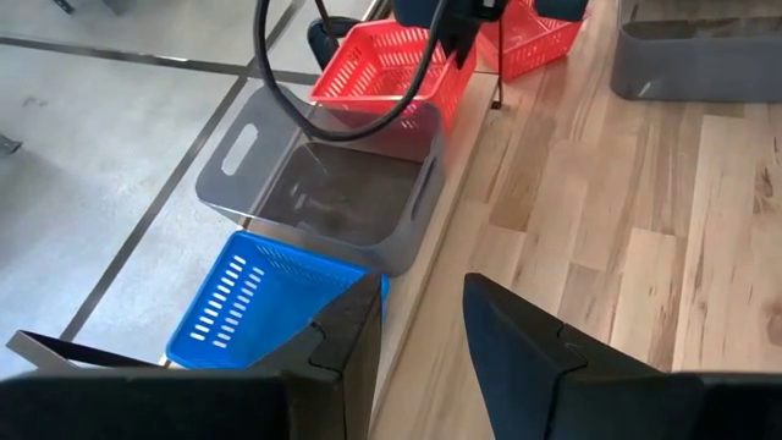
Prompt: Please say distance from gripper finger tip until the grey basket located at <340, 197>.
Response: 31.4 centimetres

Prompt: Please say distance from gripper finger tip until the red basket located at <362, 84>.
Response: 39.9 centimetres

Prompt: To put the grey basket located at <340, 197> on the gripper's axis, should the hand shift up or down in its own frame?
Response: down

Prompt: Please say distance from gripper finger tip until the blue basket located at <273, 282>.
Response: 29.6 centimetres

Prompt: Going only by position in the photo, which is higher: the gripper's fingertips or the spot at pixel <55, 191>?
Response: the spot at pixel <55, 191>

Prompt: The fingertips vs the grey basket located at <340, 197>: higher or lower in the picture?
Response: lower

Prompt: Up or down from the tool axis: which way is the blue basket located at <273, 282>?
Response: down

